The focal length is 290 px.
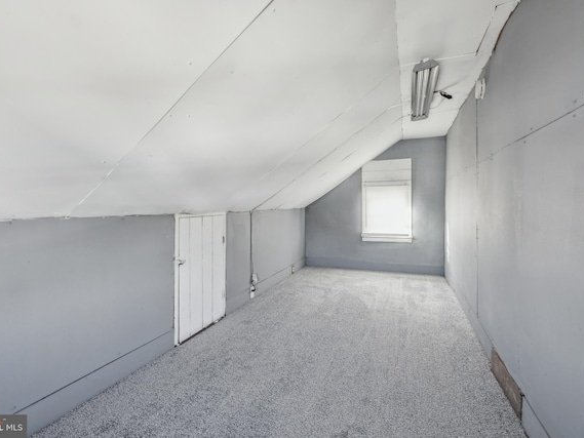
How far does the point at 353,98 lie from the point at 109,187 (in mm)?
1818

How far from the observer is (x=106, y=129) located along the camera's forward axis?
1229 mm

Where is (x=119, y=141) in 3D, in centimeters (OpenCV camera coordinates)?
(-79, -36, 133)

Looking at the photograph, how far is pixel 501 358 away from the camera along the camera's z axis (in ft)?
6.88

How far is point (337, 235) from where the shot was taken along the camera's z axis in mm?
5957

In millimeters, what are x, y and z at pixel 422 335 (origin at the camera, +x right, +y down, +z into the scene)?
(1255, 1129, 2881)

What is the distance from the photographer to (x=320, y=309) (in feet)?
11.9

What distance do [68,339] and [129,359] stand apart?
54 centimetres

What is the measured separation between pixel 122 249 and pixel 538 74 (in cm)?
273

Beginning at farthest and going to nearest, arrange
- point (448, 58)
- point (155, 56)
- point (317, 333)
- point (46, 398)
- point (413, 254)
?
point (413, 254)
point (317, 333)
point (448, 58)
point (46, 398)
point (155, 56)

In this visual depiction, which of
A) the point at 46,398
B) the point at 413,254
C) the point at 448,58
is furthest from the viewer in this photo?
the point at 413,254

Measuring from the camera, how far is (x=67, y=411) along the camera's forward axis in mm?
1743

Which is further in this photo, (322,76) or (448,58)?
(448,58)

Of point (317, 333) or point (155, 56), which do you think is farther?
point (317, 333)

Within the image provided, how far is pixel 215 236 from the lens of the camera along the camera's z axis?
3189 mm

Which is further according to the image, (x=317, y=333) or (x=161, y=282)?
(x=317, y=333)

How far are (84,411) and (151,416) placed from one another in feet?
1.39

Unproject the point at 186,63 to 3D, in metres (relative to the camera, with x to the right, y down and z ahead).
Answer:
(-0.42, -0.62, 1.15)

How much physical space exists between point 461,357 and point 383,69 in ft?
7.84

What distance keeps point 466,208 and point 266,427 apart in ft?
9.78

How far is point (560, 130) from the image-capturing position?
1345mm

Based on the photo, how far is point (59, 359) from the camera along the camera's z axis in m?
1.71

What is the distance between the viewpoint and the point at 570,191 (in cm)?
127
